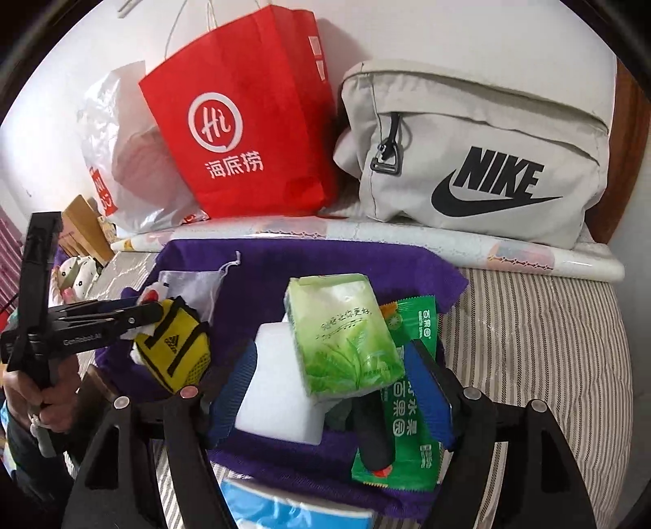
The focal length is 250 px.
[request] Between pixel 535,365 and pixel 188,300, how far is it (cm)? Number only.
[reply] 36.5
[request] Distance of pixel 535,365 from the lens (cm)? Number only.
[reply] 15.6
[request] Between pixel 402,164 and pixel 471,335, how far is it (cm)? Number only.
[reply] 17.1
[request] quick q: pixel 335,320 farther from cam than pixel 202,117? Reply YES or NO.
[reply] NO.
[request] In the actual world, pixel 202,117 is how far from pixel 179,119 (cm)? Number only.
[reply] 4.3
